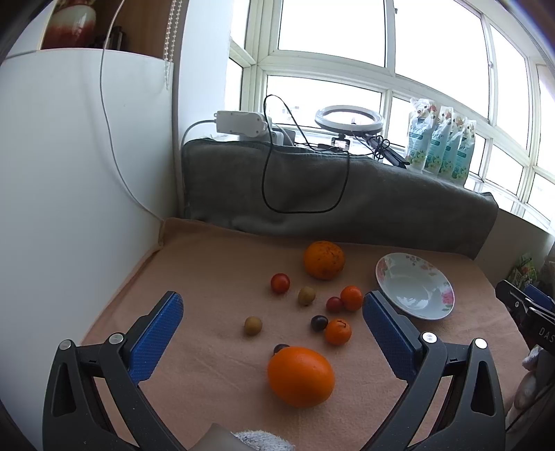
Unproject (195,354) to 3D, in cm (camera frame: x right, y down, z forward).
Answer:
(-9.9, 15.5, 22.2)

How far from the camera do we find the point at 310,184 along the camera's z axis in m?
0.386

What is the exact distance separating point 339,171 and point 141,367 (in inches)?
15.70

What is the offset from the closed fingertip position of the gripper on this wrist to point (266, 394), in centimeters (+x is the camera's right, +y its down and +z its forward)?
(-0.8, 14.9, 5.6)

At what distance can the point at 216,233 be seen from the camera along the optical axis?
444 millimetres

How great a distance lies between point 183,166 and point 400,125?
1159 millimetres

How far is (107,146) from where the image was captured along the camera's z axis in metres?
0.218

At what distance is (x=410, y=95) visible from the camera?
0.804 m

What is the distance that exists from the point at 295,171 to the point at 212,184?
174 mm

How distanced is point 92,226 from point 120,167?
0.102 m

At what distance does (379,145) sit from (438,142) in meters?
0.243

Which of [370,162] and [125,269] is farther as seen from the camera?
[370,162]

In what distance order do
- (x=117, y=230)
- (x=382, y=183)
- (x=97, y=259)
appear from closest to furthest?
(x=97, y=259)
(x=117, y=230)
(x=382, y=183)

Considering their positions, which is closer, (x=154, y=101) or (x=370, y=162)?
(x=154, y=101)

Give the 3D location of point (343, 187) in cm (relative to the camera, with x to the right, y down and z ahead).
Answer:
(12.8, -8.0, 37.1)

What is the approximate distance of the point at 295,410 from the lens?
16.9 centimetres

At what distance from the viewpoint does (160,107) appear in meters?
0.314

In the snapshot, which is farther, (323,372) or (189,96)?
(189,96)

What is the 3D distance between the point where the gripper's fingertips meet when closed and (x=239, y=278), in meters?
0.235

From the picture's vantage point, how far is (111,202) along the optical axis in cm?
25.2

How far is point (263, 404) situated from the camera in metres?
0.176

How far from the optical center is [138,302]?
27.4 cm

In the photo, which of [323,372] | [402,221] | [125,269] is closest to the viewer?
[323,372]

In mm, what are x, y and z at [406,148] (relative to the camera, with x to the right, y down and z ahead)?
(410, -255, 532)

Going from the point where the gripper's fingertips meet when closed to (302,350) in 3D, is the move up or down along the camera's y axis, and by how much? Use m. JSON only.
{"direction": "down", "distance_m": 0.089}

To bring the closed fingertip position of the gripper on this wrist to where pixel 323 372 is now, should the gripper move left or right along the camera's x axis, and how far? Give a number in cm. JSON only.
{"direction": "right", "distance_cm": 4.9}

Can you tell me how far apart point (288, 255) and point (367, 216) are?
0.177m
